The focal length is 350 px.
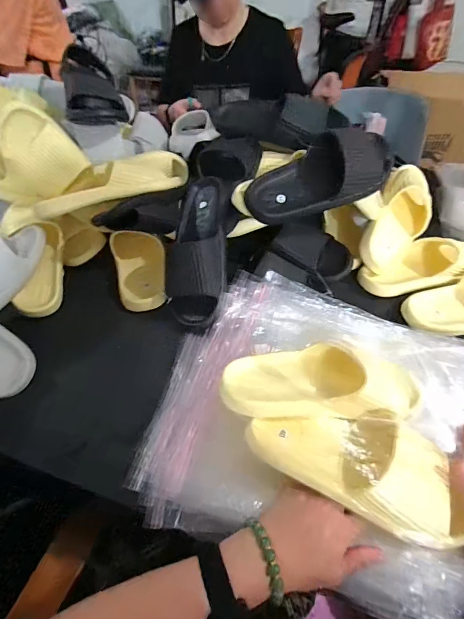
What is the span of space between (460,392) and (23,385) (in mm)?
594

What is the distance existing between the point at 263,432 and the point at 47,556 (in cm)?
35.8

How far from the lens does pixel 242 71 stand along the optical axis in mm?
1123

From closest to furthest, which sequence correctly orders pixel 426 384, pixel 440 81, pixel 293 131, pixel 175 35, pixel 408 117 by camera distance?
1. pixel 426 384
2. pixel 293 131
3. pixel 175 35
4. pixel 408 117
5. pixel 440 81

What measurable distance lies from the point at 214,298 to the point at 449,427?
366 millimetres

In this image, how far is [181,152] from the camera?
83.8 cm

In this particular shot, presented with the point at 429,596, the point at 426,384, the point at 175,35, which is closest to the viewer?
the point at 429,596

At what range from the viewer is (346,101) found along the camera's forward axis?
1.576 meters

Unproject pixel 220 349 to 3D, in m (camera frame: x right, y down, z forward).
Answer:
(-0.017, 0.058, 0.509)

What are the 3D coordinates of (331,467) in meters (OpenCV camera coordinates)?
(0.112, 0.178, 0.397)

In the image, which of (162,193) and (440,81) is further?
(440,81)

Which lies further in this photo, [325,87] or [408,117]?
[408,117]

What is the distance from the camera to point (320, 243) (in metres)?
0.648

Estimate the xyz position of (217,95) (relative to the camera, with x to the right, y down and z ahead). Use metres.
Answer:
(-0.048, -0.691, 1.143)

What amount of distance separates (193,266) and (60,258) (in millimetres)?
239

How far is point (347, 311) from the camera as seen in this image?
546 millimetres

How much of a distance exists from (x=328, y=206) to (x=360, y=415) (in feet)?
1.070

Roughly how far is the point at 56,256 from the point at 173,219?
21.0 cm

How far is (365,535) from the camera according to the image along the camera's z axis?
1.209 ft

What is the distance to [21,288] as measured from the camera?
0.542 meters

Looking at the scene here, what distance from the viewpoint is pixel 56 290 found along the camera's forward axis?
60.6 cm

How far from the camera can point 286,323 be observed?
53.0cm

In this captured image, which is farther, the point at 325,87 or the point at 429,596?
the point at 325,87
